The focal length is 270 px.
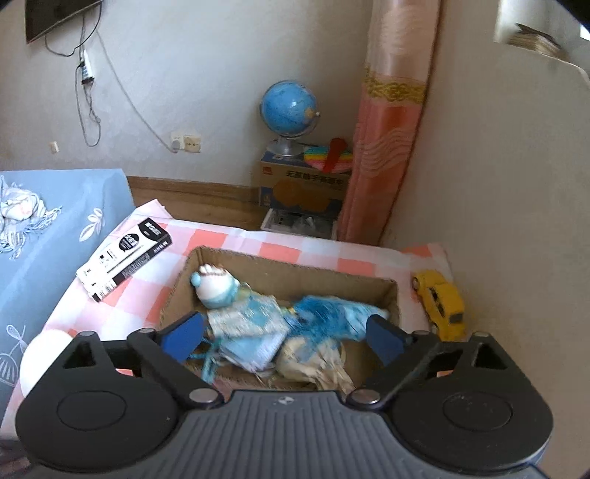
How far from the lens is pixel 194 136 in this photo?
115.7 cm

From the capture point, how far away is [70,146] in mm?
1246

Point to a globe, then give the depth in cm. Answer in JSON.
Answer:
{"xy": [290, 111], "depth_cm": 82.8}

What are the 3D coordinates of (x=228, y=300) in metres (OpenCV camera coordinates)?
(-0.063, 0.052, 0.291)

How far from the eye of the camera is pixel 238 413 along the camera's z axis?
0.164 feet

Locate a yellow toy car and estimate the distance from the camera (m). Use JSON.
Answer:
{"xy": [441, 304], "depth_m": 0.301}

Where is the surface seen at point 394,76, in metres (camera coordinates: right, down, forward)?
(0.251, -0.413, 0.510)

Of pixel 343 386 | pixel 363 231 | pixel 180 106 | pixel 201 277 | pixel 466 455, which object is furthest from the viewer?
pixel 180 106

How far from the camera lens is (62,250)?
562mm

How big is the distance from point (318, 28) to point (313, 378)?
1074 millimetres

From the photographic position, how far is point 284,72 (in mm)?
901

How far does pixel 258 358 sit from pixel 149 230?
0.882ft

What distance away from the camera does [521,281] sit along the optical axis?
21.4cm

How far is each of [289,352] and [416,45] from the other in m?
0.676

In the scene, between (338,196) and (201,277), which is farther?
(338,196)

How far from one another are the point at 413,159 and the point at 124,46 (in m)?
1.306

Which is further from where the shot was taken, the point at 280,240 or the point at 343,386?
the point at 280,240

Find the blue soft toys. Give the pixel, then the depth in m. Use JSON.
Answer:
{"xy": [258, 317], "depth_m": 0.273}

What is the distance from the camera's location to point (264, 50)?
2.769ft

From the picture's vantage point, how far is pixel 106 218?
706mm
